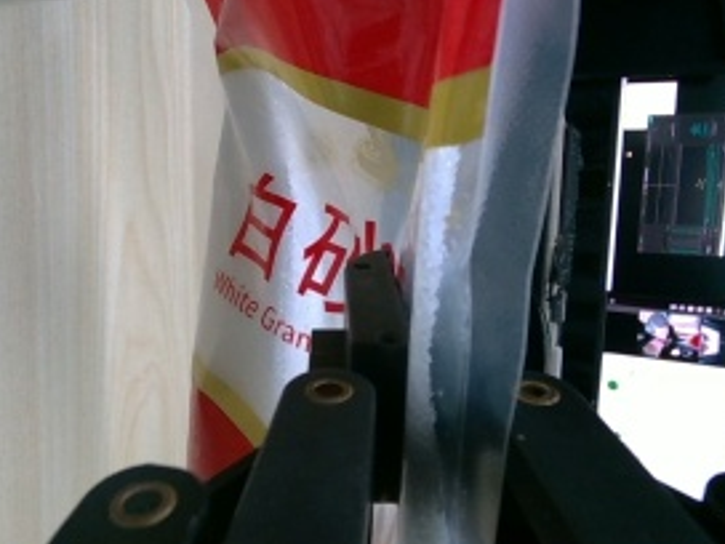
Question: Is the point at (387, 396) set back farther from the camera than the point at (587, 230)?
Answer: No

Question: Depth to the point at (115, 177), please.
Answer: 10.7 inches

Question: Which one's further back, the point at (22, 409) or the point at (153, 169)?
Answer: The point at (153, 169)

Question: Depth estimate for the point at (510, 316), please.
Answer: 2.6 inches

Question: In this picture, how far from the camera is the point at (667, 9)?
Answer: 58.0 inches

